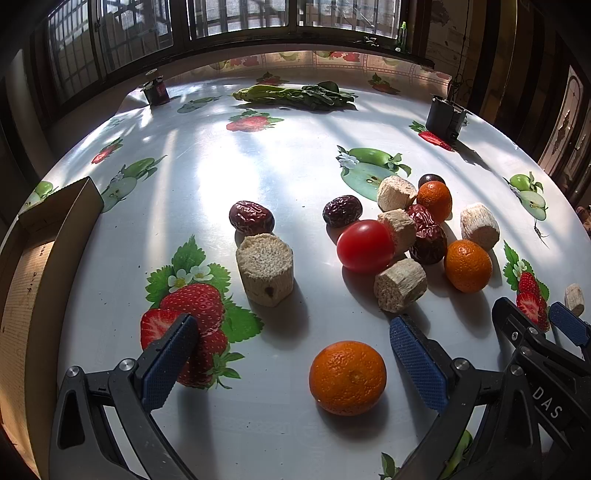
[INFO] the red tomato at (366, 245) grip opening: 3.2 cm
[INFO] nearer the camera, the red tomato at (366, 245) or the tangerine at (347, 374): The tangerine
